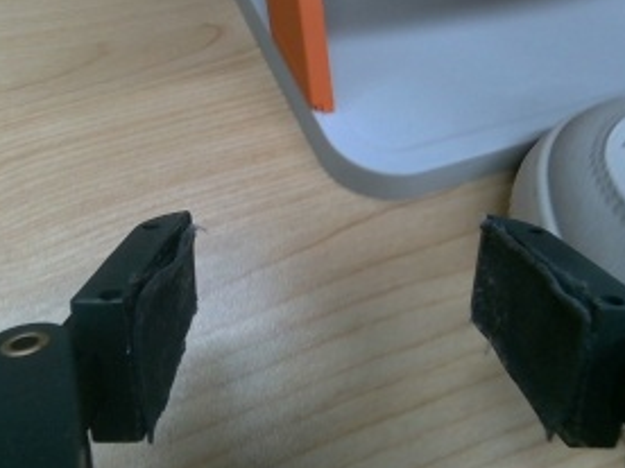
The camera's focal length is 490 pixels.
Query: How far from the camera would you say the point at 227,231 is?
Result: 5 in
Query: Let me know the depth of the point at 91,351.
Result: 3 in
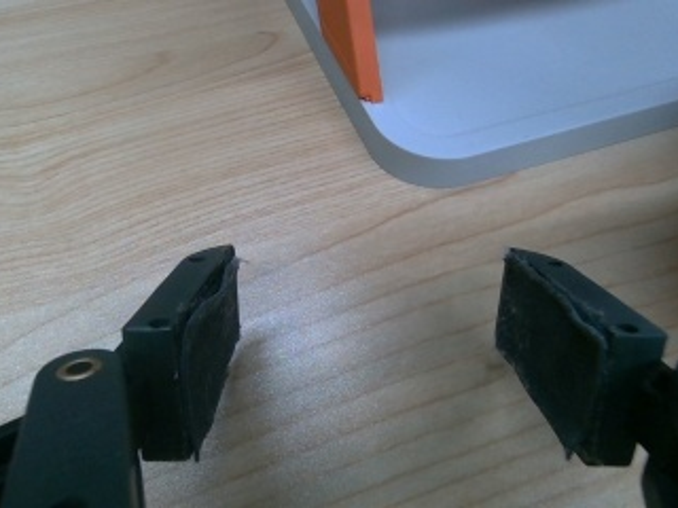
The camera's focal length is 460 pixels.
Query: How far from the camera would you say the point at 361,113 is?
Result: 6 in
Query: Let me know the depth of the point at 632,286.
Result: 5 in
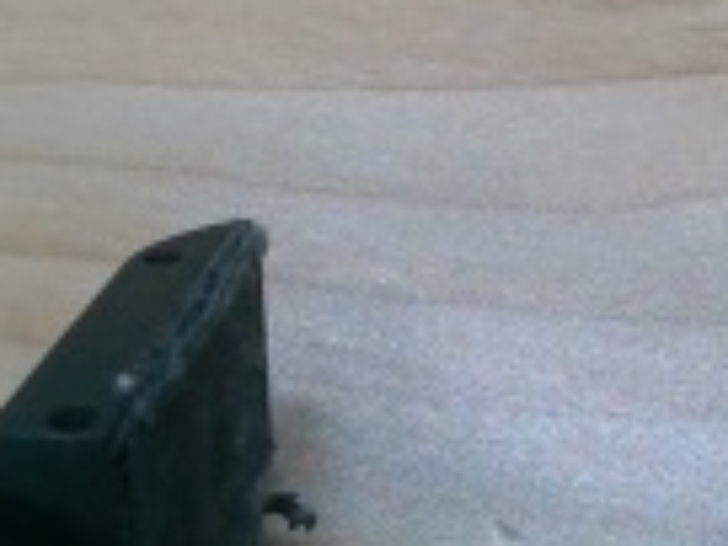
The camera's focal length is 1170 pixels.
Query: How far from the camera would you say the point at 50,8 is?
Result: 5 in
Query: Let me know the depth of the point at 259,457.
Result: 4 in
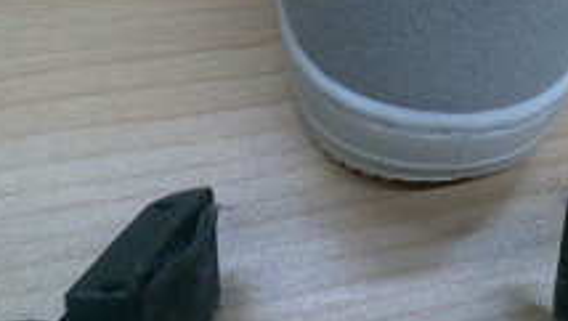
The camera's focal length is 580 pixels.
Query: How far from the camera would you say the point at 75,80 is?
Result: 5 in
Query: Let me know the depth of the point at 391,194.
Result: 5 in
